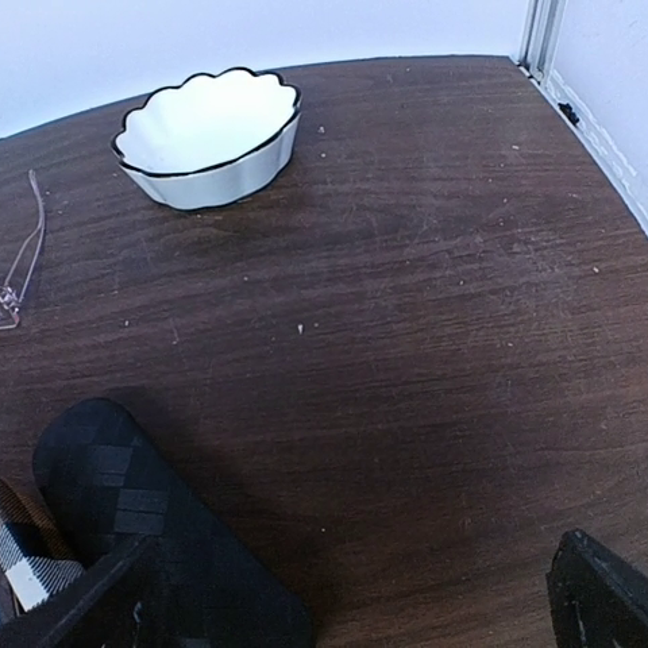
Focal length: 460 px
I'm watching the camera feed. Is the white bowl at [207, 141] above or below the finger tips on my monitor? above
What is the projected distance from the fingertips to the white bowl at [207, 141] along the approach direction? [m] approximately 0.300 metres
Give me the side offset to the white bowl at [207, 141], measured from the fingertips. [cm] 11.6 centimetres to the left
